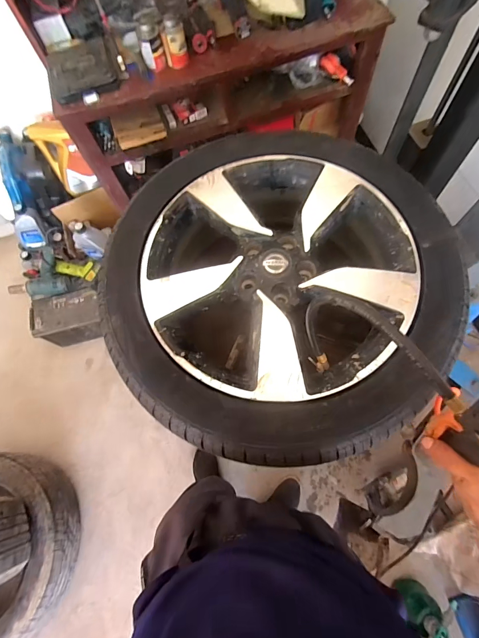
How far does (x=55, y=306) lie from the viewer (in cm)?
137.5

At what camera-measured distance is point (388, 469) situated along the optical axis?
1242mm

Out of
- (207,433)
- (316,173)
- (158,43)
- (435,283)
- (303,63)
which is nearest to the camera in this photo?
(207,433)

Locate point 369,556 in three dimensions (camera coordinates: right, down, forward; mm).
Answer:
(370, 674, 923)

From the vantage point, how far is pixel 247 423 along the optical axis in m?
0.490

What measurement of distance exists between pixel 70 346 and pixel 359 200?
1.338 meters

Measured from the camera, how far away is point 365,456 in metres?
1.282

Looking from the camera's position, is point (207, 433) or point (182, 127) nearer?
point (207, 433)

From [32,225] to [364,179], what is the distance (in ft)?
4.443

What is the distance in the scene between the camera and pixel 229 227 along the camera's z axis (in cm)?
62.0

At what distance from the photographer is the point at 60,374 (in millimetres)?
1439

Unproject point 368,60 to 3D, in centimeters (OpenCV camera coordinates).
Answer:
(43.2, -86.9, 109.4)

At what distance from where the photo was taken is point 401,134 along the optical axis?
86.7 cm

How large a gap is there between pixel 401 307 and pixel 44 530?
1.297 m

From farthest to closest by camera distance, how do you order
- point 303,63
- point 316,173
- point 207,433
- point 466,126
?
point 303,63 > point 466,126 > point 316,173 > point 207,433

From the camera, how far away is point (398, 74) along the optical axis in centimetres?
138.9

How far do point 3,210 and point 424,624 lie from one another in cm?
238.3

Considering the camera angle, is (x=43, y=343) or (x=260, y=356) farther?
(x=43, y=343)

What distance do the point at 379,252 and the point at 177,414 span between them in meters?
0.475

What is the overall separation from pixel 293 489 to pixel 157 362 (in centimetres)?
95.8

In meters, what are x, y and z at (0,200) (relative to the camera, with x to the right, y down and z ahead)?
(-1.196, -0.596, 1.632)

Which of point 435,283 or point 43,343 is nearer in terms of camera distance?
point 435,283

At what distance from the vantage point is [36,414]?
1.369 m
